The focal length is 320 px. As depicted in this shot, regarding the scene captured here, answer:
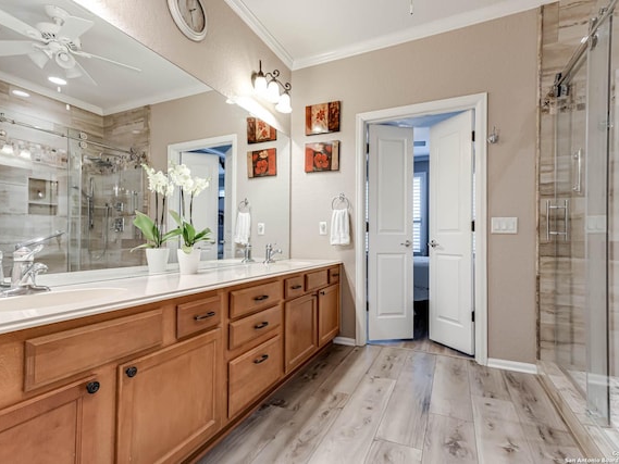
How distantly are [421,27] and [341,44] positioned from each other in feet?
2.26

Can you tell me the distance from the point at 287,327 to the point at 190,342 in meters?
0.86

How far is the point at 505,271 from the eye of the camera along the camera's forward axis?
94.4 inches

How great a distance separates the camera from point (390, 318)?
2.99m

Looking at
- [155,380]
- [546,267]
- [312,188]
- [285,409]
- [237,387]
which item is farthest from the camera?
[312,188]

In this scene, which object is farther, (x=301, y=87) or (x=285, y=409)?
(x=301, y=87)

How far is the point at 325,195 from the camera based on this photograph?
3011 millimetres

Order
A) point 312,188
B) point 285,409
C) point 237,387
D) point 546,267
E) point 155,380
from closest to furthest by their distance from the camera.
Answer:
point 155,380
point 237,387
point 285,409
point 546,267
point 312,188

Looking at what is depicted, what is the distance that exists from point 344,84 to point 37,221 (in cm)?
258

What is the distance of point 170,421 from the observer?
46.4 inches

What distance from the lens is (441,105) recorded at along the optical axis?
8.53 ft

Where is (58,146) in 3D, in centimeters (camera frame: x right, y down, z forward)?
(-108, -37, 136)

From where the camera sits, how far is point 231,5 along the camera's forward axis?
2.36 m

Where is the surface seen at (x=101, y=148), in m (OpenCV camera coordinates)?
(-1.00, -0.40, 1.52)

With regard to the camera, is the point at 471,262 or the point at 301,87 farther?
the point at 301,87

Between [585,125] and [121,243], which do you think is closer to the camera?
[121,243]

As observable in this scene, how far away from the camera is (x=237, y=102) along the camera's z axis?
8.02ft

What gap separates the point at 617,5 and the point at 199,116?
8.55 feet

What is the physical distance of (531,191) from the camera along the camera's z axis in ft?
7.62

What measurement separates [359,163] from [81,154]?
2094 mm

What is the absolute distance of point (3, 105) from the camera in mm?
1193

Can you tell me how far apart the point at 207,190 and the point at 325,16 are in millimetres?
1707

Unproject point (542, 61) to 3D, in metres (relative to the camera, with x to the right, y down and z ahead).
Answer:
(1.70, -1.25, 2.31)
